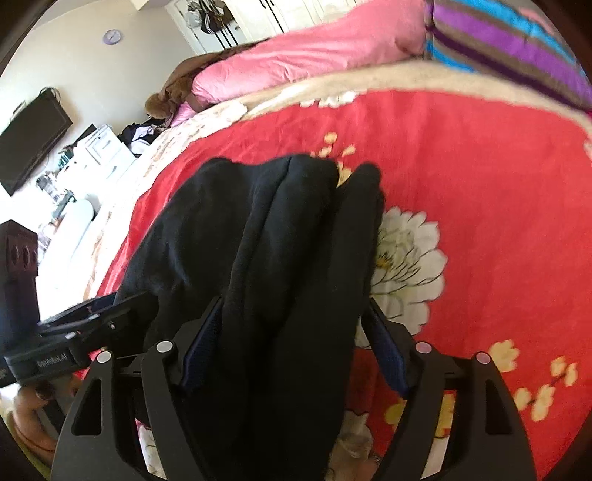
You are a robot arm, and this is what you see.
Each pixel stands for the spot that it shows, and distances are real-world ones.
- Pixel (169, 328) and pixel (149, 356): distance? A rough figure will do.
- 55 millimetres
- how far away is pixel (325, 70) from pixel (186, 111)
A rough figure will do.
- 681 millimetres
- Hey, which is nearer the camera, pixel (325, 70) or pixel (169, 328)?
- pixel (169, 328)
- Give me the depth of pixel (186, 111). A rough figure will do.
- 823 millimetres
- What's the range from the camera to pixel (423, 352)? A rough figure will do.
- 66 millimetres
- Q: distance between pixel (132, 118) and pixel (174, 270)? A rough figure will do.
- 2403 millimetres
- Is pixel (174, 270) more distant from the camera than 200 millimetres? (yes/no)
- no
